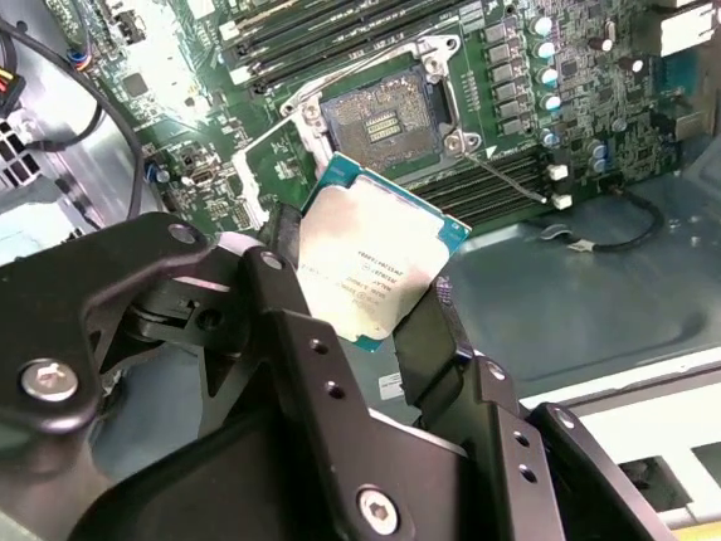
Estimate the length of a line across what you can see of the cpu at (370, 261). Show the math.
Actual span ≈ 4.3 cm
Edges: (301, 221), (424, 292)
Span in pixels = √((424 − 301)² + (292 − 221)²) = 142 px
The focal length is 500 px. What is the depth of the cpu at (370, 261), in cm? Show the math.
Distance = focal length × actual span ÷ span in pixels = 500 × 4.3 ÷ 142 = 15.1 cm
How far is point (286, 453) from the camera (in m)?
0.072
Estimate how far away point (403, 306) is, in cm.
15.2
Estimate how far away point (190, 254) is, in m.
0.100
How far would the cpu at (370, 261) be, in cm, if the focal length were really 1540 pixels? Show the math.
Distance = focal length × actual span ÷ span in pixels = 1540 × 4.3 ÷ 142 = 46.6 cm
